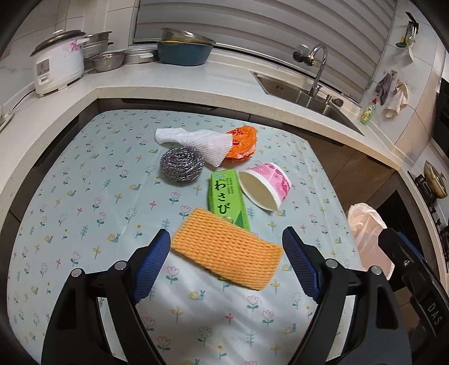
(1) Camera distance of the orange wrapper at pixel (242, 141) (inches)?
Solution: 13.8 in
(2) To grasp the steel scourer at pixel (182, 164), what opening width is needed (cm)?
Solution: 7.3 cm
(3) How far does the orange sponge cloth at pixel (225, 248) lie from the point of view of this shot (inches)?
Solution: 7.6 in
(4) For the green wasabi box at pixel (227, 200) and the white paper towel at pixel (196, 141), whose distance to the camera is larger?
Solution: the white paper towel
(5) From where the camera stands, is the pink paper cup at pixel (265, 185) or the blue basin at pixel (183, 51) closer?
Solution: the pink paper cup
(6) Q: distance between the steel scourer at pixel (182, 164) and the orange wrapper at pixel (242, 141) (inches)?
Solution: 5.8 in
